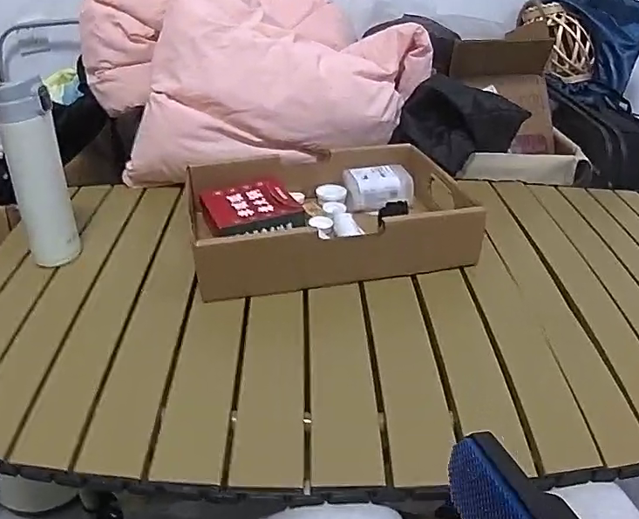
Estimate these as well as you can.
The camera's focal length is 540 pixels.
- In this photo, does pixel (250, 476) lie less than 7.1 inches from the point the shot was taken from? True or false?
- false
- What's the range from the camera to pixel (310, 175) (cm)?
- Around 71.1 centimetres.
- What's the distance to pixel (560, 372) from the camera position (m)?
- Roughly 0.449 metres from the viewpoint.
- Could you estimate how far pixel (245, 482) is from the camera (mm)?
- Depth: 351 millimetres.
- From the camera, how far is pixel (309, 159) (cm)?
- 76.3 centimetres from the camera.
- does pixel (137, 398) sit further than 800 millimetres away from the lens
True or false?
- false
